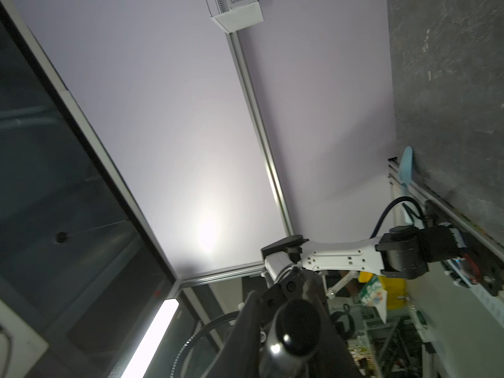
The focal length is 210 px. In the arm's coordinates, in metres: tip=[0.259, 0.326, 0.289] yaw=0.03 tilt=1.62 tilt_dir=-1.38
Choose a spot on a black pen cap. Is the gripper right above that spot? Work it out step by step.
Black pen cap: at (299, 322)
Spot straight below the gripper: right of the image
Offset right in the image: about -0.023 m
Offset up in the image: about 0.018 m
Image right, in the arm's axes = (cos(yaw), sin(yaw)) = (cos(0.03), sin(0.03)) = (1.000, 0.030)
Image up, in the arm's axes = (-sin(yaw), cos(yaw)) = (-0.030, 1.000)
Move = offset right * image right + offset up * image up = -0.023 * (1.000, 0.030) + 0.018 * (-0.030, 1.000) = (-0.024, 0.017) m
Target = tip + move = (0.259, 0.326) + (-0.024, 0.017) = (0.235, 0.343) m
Distance to move = sqrt((-0.024)^2 + 0.017^2) = 0.029 m
Lined up (within 0.02 m)? 0.029 >= 0.02, so no
